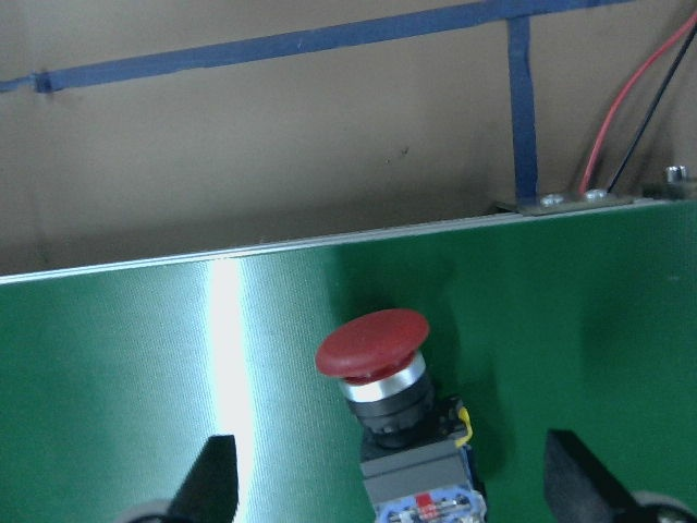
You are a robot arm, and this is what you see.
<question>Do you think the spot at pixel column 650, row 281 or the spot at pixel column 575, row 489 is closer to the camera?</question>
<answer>The spot at pixel column 575, row 489.</answer>
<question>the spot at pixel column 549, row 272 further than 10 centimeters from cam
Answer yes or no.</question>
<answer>Yes.</answer>
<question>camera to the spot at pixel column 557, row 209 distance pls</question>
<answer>About 17.2 centimeters.</answer>
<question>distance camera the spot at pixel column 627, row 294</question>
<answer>About 17.2 centimeters.</answer>
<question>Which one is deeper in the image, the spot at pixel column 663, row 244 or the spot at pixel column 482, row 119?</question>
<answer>The spot at pixel column 482, row 119.</answer>
